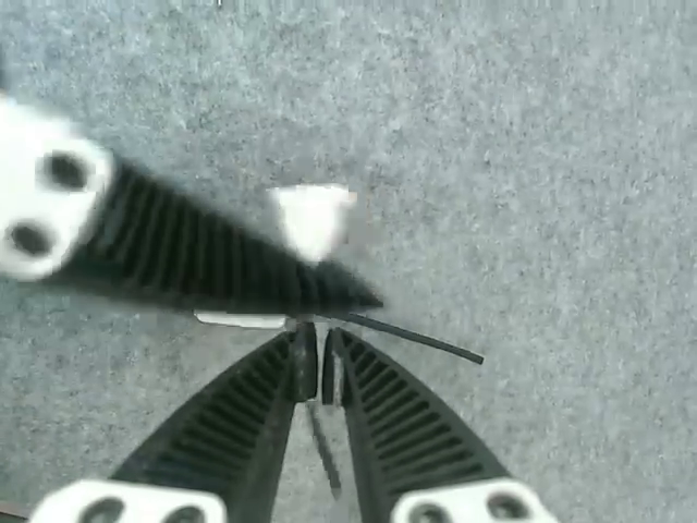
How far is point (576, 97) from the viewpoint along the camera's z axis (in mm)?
334

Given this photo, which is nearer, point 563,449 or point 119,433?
point 119,433

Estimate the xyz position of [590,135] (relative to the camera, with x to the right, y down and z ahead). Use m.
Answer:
(0.160, -0.087, 0.341)

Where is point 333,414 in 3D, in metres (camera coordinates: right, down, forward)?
(-0.016, 0.094, 0.302)

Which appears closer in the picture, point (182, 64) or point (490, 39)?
point (182, 64)

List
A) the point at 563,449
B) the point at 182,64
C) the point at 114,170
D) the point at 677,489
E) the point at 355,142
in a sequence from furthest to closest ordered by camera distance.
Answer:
1. the point at 677,489
2. the point at 563,449
3. the point at 355,142
4. the point at 182,64
5. the point at 114,170

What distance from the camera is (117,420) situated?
0.263m

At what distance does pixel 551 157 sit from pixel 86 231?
318mm

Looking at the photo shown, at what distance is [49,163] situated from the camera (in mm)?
65

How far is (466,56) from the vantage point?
304 millimetres

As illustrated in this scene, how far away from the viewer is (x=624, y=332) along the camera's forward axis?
1.214 ft

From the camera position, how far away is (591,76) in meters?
0.336

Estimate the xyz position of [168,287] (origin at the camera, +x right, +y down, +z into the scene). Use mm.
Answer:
(-32, 4, 83)

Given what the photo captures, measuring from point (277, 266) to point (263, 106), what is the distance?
20.0 centimetres

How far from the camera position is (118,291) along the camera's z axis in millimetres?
78

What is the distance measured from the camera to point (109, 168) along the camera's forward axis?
0.072m

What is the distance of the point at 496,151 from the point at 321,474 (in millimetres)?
231

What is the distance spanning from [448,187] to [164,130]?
0.548ft

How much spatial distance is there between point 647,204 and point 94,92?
1.200 ft

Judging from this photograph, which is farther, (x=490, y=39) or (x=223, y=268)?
(x=490, y=39)

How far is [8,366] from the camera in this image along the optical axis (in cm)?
24.5

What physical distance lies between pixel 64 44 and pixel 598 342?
0.380 m

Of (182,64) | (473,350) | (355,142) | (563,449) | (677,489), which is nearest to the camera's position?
(182,64)
